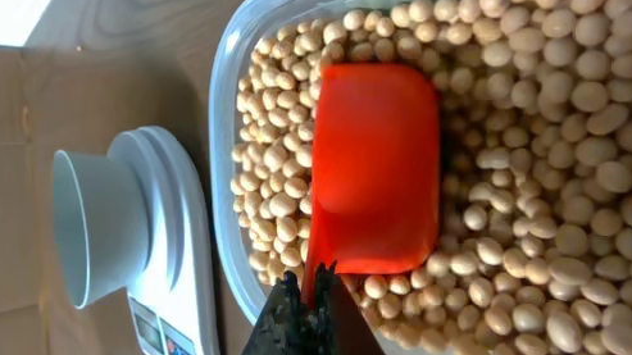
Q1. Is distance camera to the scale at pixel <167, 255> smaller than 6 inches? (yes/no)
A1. No

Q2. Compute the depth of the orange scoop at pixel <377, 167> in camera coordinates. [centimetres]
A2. About 10.6 centimetres

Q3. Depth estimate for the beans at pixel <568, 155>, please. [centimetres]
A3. About 9.3 centimetres

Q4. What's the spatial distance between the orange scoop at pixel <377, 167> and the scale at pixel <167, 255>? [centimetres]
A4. About 22.8 centimetres

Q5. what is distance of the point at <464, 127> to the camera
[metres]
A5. About 0.111 metres

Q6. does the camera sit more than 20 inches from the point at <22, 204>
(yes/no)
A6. Yes

